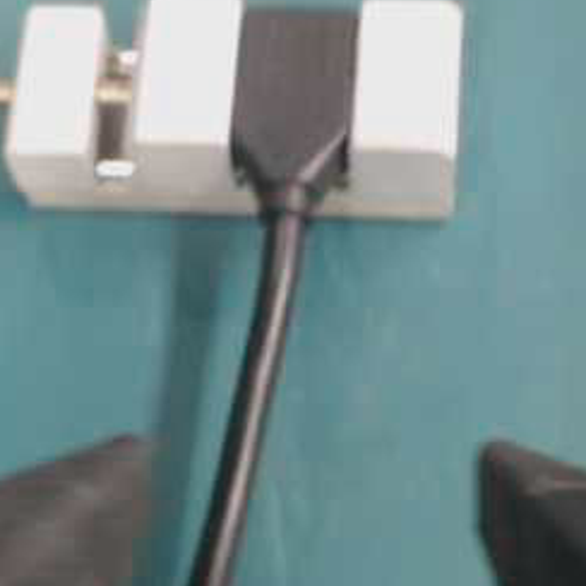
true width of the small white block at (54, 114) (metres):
0.012
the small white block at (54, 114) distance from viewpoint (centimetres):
22.2
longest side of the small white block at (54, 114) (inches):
1.2
